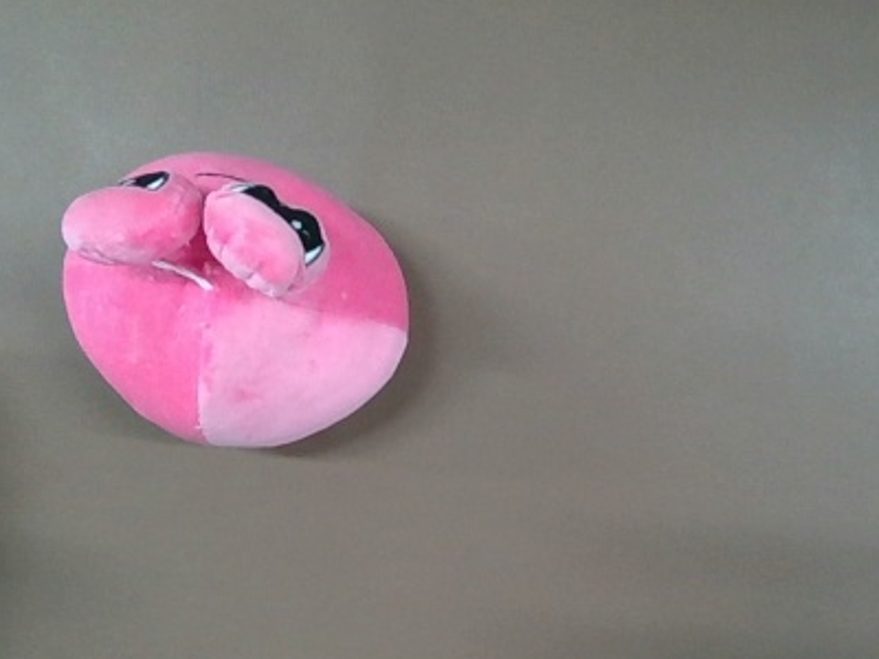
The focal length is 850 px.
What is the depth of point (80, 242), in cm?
36.9
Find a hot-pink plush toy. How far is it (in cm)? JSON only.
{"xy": [240, 304], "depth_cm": 41.3}
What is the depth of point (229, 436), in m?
0.460
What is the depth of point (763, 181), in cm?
52.6
